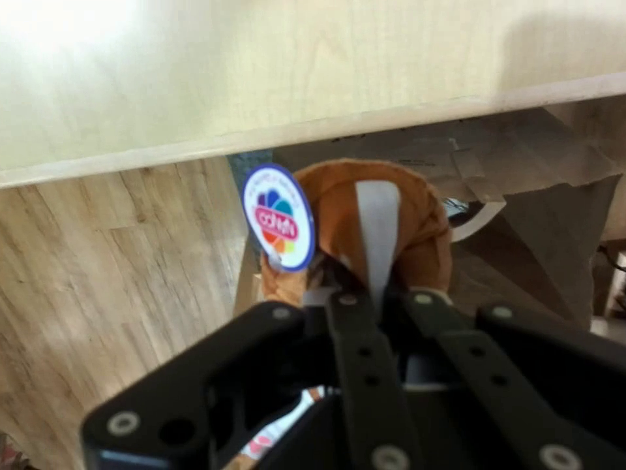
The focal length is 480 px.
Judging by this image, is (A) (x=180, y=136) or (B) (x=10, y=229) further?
(B) (x=10, y=229)

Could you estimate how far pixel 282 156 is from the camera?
0.527m

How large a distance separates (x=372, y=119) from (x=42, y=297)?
4.852ft

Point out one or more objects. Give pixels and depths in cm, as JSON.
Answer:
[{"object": "bag", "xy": [553, 242], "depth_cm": 53.2}]

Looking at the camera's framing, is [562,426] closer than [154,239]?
Yes

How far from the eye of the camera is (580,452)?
73mm

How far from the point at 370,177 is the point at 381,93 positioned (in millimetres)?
291

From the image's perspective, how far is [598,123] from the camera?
1.217 metres

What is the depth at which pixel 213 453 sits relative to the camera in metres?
0.089

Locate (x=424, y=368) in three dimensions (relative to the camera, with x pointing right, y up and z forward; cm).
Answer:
(2.6, -3.1, 11.4)

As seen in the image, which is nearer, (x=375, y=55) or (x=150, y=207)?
(x=375, y=55)

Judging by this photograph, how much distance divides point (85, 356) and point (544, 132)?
1680mm

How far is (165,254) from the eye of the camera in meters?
1.423

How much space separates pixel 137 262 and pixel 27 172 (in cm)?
102.8

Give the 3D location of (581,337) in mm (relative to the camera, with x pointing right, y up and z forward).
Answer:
(62, -24, 116)

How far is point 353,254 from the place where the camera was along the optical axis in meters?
0.145

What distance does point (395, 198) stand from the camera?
0.150 meters

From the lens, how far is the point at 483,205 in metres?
0.360
